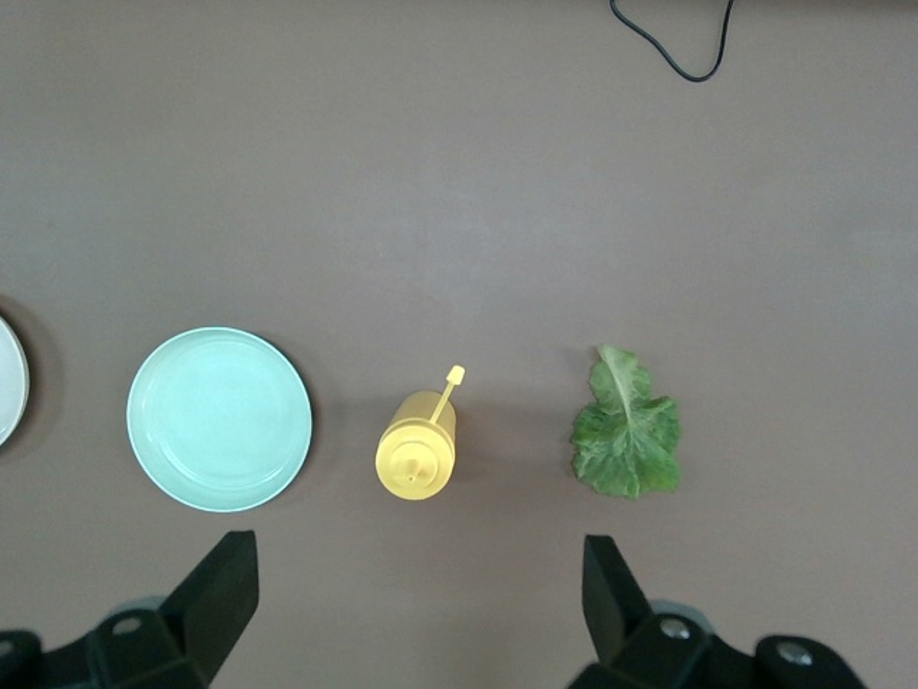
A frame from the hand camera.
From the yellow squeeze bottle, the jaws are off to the right as seen in the photo.
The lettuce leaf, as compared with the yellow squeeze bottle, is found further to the right in the image.
